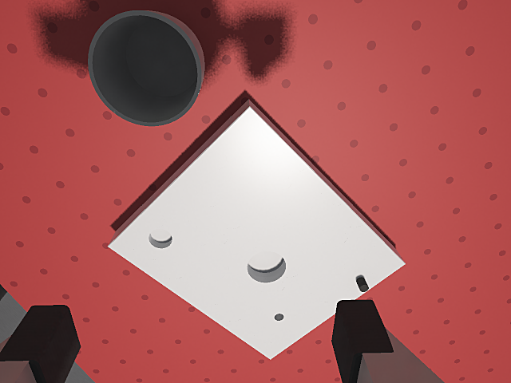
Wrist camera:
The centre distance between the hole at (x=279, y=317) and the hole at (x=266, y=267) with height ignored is 5.0 cm.
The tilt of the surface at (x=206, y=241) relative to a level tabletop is 0°.
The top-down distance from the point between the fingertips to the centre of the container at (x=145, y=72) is 6.3 cm.
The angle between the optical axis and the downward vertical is 26°.
